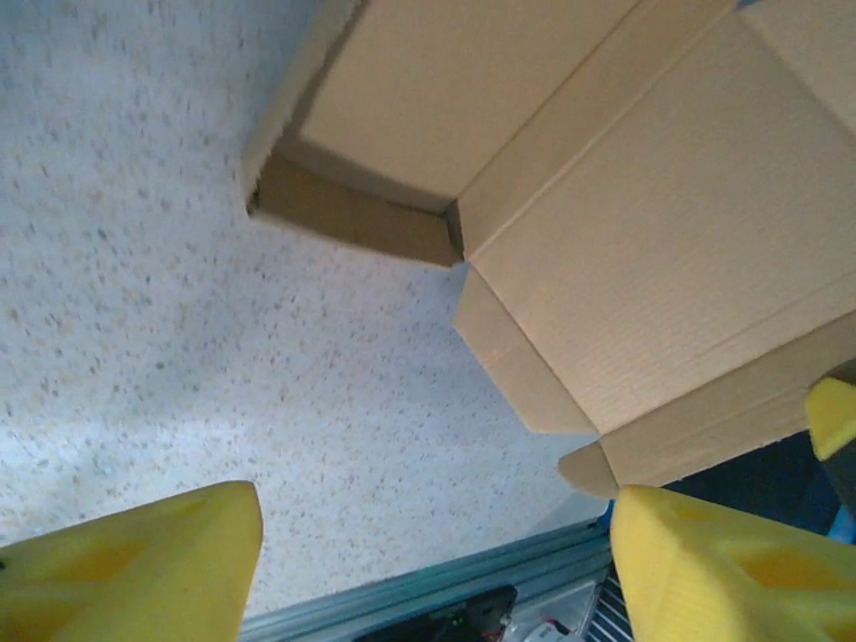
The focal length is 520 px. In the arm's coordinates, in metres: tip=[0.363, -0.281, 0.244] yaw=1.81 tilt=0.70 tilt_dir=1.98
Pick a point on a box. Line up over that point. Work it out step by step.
Box: pixel (634, 166)
Where the gripper would land: (149, 264)
Error right in the image ≈ 0.216 m
Error up in the image ≈ 0.042 m
Image right, in the arm's axes = (cos(yaw), sin(yaw)) = (cos(1.81), sin(1.81)) = (-0.237, 0.972)
Image up, in the arm's axes = (-sin(yaw), cos(yaw)) = (-0.972, -0.237)
Move = error right * image right + error up * image up = 0.216 * (-0.237, 0.972) + 0.042 * (-0.972, -0.237) = (-0.092, 0.200) m
New position = tip + move = (0.363, -0.281) + (-0.092, 0.200) = (0.271, -0.081) m
Length of the move = sqrt((-0.092)^2 + 0.200^2) = 0.220 m
Lined up before moving (within 0.02 m)? 0.220 >= 0.02, so no
